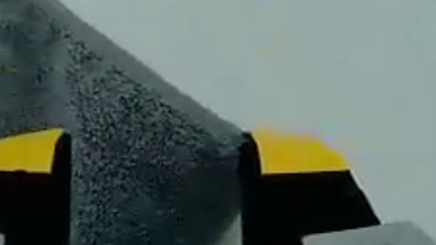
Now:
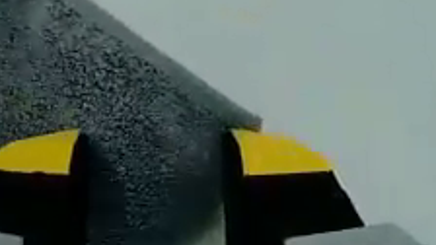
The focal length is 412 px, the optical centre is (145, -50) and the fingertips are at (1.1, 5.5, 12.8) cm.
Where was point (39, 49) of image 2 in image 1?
[61, 90]
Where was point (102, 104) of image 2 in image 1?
[118, 144]
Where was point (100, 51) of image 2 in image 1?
[117, 95]
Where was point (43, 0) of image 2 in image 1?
[65, 42]
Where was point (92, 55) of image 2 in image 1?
[110, 98]
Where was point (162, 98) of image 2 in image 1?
[178, 137]
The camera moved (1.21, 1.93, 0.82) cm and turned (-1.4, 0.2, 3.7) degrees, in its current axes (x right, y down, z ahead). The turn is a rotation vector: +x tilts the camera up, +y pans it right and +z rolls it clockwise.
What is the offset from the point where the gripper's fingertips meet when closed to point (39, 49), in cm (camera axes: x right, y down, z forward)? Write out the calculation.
Same point in image 1: (61, 90)
Lens distortion: too large to triangulate
Depth by eye: about 15.4 cm
Right of the camera: about -4.1 cm
Down from the camera: about 3.9 cm
Offset = (right, down, depth) - fingertips = (-4.1, 3.9, 15.4) - (1.1, 5.5, 12.8) = (-5.2, -1.6, 2.6) cm
If I closed now, would that point be between the fingertips? no
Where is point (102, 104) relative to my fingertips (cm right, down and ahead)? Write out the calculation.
Same point in image 1: (118, 144)
Lens distortion: too large to triangulate
Depth by eye: about 13.4 cm
Right of the camera: about -1.5 cm
Down from the camera: about 5.3 cm
Offset = (right, down, depth) - fingertips = (-1.5, 5.3, 13.4) - (1.1, 5.5, 12.8) = (-2.6, -0.2, 0.6) cm
If I closed now, would that point be between the fingertips? maybe
